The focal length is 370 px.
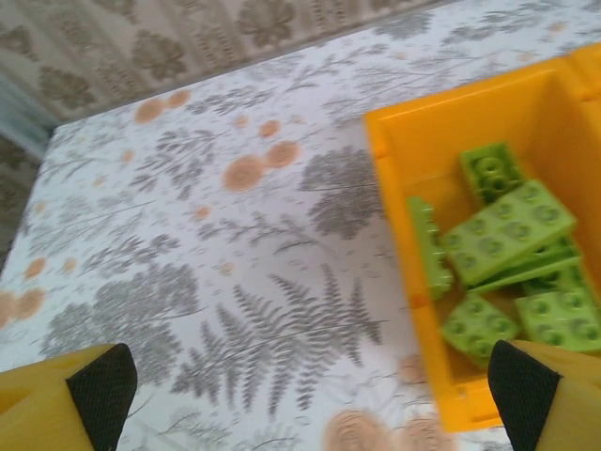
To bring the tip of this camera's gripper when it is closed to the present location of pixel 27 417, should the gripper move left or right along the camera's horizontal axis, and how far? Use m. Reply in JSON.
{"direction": "left", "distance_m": 0.048}

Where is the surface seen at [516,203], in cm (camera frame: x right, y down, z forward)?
(12.1, -1.3, 20.7)

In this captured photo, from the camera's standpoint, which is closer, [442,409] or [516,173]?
[442,409]

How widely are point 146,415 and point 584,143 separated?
32.9 cm

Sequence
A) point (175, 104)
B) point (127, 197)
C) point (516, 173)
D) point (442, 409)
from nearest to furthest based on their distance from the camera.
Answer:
point (442, 409) → point (516, 173) → point (127, 197) → point (175, 104)

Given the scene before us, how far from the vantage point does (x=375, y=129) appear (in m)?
0.221

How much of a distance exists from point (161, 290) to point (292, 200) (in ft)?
0.447

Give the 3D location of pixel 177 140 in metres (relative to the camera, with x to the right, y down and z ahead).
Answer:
(-0.137, -0.093, 0.397)

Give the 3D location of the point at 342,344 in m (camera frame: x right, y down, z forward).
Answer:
(0.026, 0.080, 0.247)

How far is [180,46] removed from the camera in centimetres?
43.4

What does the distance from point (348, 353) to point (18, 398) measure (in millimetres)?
200

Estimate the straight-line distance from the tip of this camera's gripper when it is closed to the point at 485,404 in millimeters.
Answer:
132

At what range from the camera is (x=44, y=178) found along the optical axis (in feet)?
1.438

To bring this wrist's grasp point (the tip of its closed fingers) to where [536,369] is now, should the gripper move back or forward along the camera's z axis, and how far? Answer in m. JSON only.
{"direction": "back", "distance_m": 0.019}

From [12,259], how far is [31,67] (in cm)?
24.1

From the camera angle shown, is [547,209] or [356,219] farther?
[356,219]

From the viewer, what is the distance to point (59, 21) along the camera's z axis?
401 mm

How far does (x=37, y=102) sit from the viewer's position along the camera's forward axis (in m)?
0.492

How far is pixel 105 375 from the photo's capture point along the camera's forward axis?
8.2 centimetres

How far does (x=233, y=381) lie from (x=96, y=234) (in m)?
0.219

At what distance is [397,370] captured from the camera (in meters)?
0.230

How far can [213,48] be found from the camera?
43.9 cm

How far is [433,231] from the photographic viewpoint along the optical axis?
0.230 metres

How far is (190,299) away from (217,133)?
177 millimetres

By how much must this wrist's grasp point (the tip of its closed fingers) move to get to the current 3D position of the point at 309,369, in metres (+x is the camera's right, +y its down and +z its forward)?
(0.002, 0.062, 0.152)

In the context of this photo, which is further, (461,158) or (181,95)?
(181,95)

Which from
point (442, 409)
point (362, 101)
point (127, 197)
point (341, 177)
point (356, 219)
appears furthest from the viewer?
point (127, 197)
